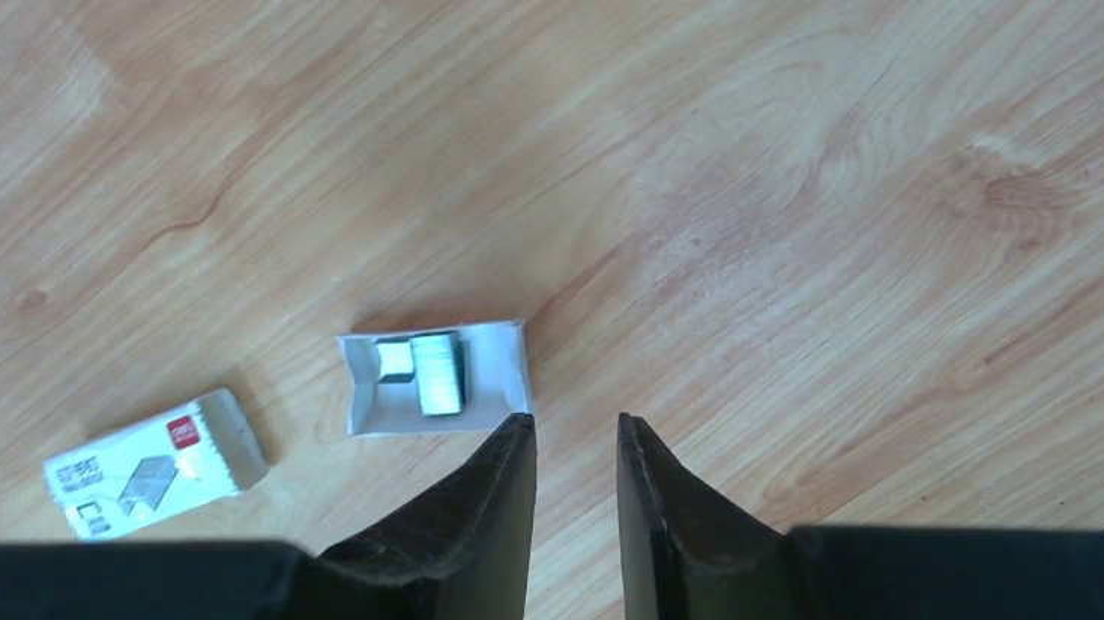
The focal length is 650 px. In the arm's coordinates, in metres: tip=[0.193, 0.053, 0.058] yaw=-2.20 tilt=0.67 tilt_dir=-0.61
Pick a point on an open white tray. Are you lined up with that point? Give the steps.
Open white tray: at (503, 370)
Spot straight below the gripper: (562, 381)
Offset right in the picture ≈ -0.016 m
Offset up in the picture ≈ 0.005 m
Picture right, in the arm's axes = (cos(yaw), sin(yaw)) = (cos(-2.20), sin(-2.20)) = (-0.589, -0.808)
Picture up, in the arm's axes = (-sin(yaw), cos(yaw)) = (0.808, -0.589)
Move = offset right × picture right + offset up × picture up = -0.016 × (-0.589, -0.808) + 0.005 × (0.808, -0.589) = (0.013, 0.010) m
Target = tip + move = (0.193, 0.053) + (0.013, 0.010) = (0.206, 0.063) m
Distance to move = √(0.013² + 0.010²) = 0.016 m
Lined up (within 0.02 m)? 0.016 < 0.02, so yes
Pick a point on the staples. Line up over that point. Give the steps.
Staples: at (439, 373)
Spot straight below the gripper: (562, 381)
Offset right in the picture ≈ -0.034 m
Offset up in the picture ≈ 0.006 m
Picture right, in the arm's axes = (cos(yaw), sin(yaw)) = (cos(-2.20), sin(-2.20)) = (-0.589, -0.808)
Picture up, in the arm's axes = (-sin(yaw), cos(yaw)) = (0.808, -0.589)
Move = offset right × picture right + offset up × picture up = -0.034 × (-0.589, -0.808) + 0.006 × (0.808, -0.589) = (0.025, 0.024) m
Target = tip + move = (0.193, 0.053) + (0.025, 0.024) = (0.218, 0.077) m
Distance to move = √(0.025² + 0.024²) = 0.035 m
Already lined up (within 0.02 m)? 0.035 ≥ 0.02, so no
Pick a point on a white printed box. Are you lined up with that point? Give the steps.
White printed box: at (156, 463)
Spot straight below the gripper: (562, 381)
Offset right in the picture ≈ -0.117 m
Offset up in the picture ≈ -0.019 m
Picture right, in the arm's axes = (cos(yaw), sin(yaw)) = (cos(-2.20), sin(-2.20)) = (-0.589, -0.808)
Picture up, in the arm's axes = (-sin(yaw), cos(yaw)) = (0.808, -0.589)
Move = offset right × picture right + offset up × picture up = -0.117 × (-0.589, -0.808) + (-0.019) × (0.808, -0.589) = (0.054, 0.106) m
Target = tip + move = (0.193, 0.053) + (0.054, 0.106) = (0.247, 0.159) m
Distance to move = √(0.054² + 0.106²) = 0.119 m
Lined up (within 0.02 m)? 0.119 ≥ 0.02, so no
